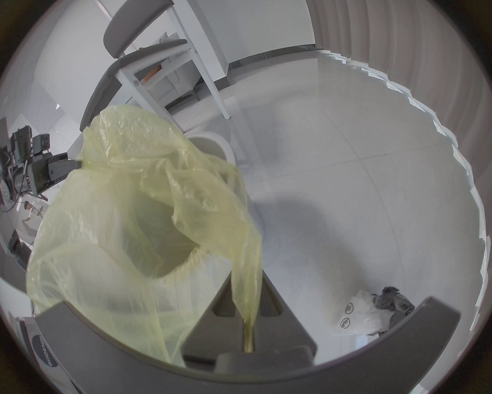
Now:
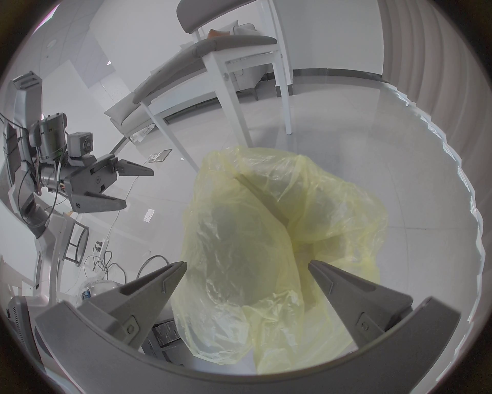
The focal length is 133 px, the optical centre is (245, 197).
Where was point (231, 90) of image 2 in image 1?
[143, 92]
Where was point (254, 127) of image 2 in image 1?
[197, 124]
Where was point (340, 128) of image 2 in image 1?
[274, 98]
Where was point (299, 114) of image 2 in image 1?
[237, 99]
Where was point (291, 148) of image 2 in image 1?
[230, 129]
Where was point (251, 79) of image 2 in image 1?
[187, 83]
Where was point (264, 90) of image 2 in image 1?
[205, 90]
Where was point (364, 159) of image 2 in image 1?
[300, 115]
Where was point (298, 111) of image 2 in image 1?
[236, 97]
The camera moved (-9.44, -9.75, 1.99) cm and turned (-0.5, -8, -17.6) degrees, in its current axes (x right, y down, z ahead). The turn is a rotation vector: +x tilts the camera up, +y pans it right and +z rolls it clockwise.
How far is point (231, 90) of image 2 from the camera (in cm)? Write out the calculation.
In image 1: (143, 92)
Lens distortion: too large to triangulate
Estimated depth: about 21.1 cm
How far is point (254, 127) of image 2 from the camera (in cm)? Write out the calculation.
In image 1: (197, 124)
Lens distortion: too large to triangulate
Estimated depth: about 74.5 cm
